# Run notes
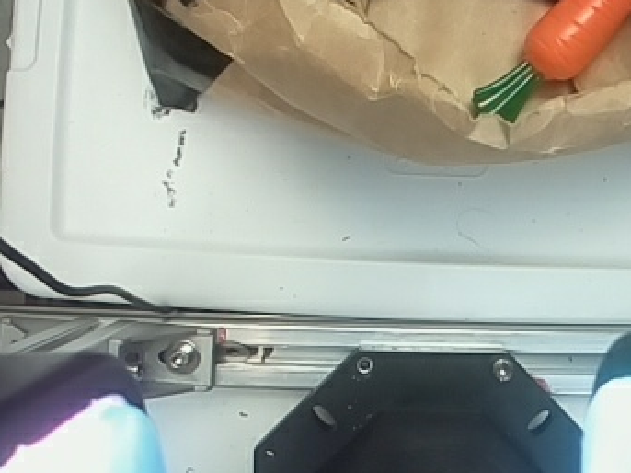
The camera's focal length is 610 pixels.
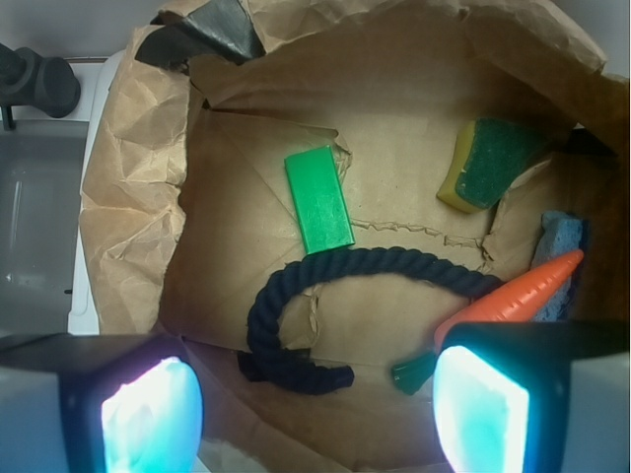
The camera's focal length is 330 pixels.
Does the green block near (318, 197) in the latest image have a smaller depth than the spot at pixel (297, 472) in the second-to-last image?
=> Yep
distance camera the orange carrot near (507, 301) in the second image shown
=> 17.4 centimeters
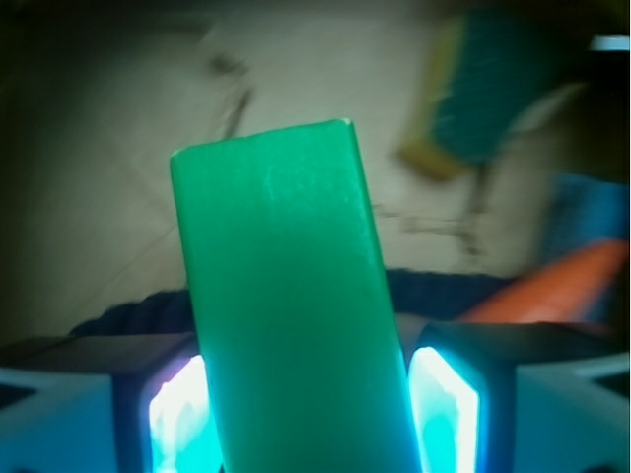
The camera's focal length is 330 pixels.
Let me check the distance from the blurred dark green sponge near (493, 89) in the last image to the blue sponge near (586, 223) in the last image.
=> 5.7 centimeters
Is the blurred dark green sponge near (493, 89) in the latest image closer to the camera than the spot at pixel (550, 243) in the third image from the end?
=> Yep
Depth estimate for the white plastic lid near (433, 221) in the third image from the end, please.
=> 28.1 centimeters
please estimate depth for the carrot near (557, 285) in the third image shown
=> 10.0 centimeters
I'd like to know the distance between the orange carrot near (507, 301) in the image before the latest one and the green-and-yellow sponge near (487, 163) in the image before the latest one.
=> 7.8 centimeters
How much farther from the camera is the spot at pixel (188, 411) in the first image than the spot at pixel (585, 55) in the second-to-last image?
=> 18.0 centimeters
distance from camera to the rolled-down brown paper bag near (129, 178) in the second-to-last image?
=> 10.8 centimeters
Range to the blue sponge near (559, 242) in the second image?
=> 17.6 centimeters
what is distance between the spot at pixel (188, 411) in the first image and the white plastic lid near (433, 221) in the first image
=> 14.7 centimeters
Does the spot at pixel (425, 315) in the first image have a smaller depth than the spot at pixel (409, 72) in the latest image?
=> Nope
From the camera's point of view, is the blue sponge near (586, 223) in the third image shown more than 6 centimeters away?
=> Yep
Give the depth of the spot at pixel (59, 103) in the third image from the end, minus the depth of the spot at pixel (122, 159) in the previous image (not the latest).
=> 18.4 centimeters
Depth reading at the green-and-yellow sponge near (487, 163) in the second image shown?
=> 17.9 centimeters
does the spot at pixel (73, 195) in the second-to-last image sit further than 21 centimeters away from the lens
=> Yep
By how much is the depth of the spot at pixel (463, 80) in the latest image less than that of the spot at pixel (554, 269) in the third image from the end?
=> 17.2 centimeters
